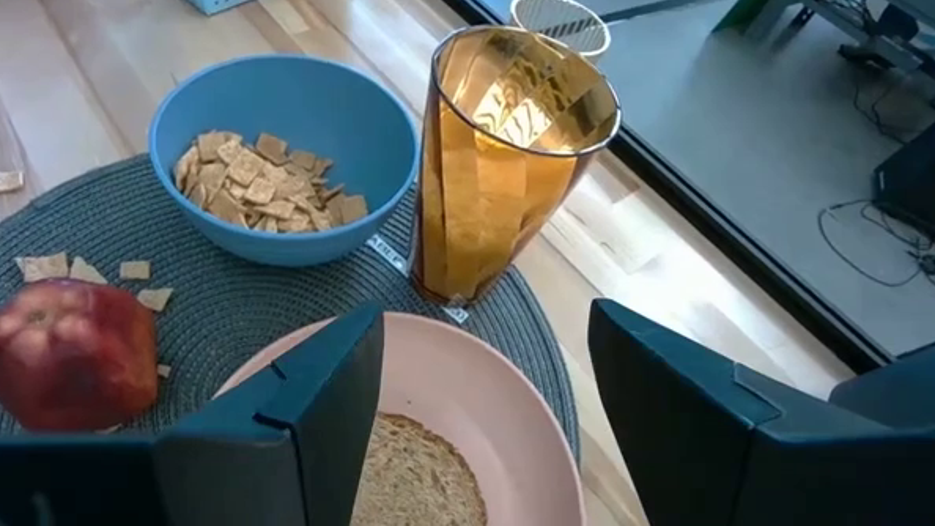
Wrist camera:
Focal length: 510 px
Q1. Gripper needs to face the amber tumbler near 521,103. What's the shift across and up/down (centimetres)?
A1. right: 3 cm, up: 3 cm

Q2. Is the small blue bowl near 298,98 located on the left relative to the gripper in this image? Write 1 for yes and 0 for no.
A2. 1

Q3. How big is the sideways gap from the hand to the red apple near 70,336, and which way (centimetres)?
A3. left: 16 cm

Q4. Tool tip moves 40 cm along its heading. Still short of the amber tumbler afterwards? Write 1 for yes and 0 for no.
A4. 0

Q5. Relative to the gripper's current aim, how far over and up or down is the pink plate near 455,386 (centimetres)?
A5. left: 1 cm, down: 13 cm

Q6. How much distance separates the camera from the red apple near 70,336 (centimetres)?
A6. ~20 cm

